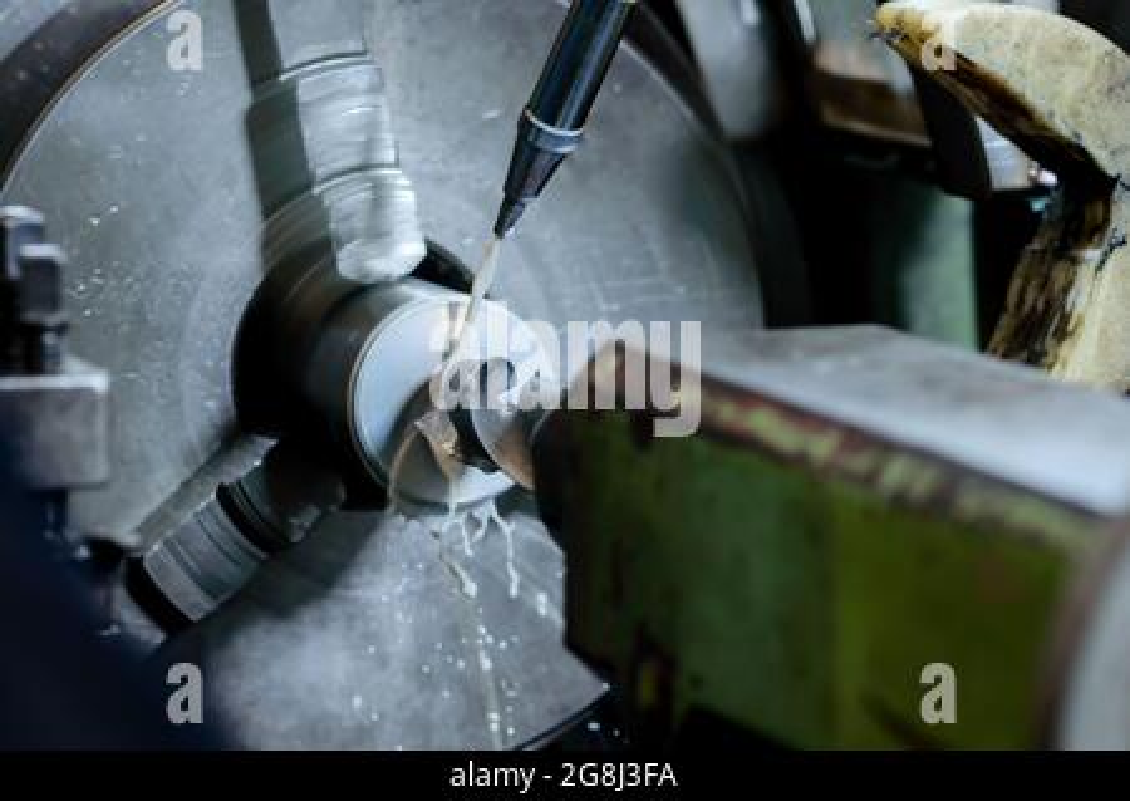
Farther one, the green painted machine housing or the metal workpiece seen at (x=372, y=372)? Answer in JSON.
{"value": "metal workpiece"}
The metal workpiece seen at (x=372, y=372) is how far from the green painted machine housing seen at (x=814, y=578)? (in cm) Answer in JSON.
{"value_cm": 38}
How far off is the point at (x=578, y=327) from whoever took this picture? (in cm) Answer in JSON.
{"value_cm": 147}
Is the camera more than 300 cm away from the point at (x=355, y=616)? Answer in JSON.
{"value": false}
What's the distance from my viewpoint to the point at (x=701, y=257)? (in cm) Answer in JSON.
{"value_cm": 152}
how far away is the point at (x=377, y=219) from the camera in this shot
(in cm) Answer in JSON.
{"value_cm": 137}
